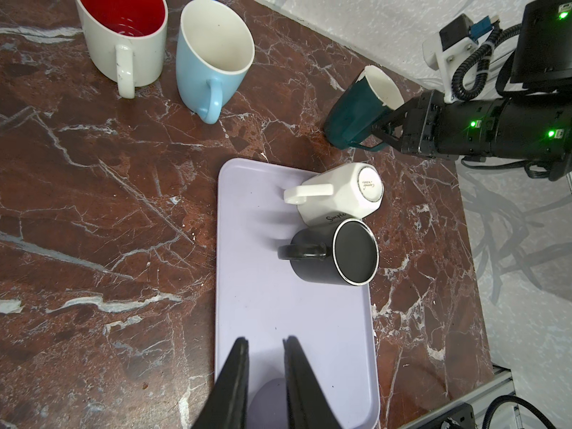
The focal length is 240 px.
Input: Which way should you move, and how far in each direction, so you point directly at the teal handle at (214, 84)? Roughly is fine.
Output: Left by 5 centimetres, then up by 9 centimetres.
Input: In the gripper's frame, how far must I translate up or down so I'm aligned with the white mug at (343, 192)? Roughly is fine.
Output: Down by 3 centimetres.
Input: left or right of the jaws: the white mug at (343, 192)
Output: Right.
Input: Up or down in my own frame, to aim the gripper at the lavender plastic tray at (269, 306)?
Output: Down.
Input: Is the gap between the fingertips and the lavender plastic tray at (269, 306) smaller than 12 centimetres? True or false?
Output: False.
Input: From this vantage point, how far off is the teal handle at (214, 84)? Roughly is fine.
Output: 26 centimetres.
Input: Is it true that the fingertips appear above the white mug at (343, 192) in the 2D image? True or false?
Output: False.
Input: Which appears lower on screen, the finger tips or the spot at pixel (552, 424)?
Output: The spot at pixel (552, 424).
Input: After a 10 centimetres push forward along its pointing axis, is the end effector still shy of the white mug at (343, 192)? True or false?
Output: True.
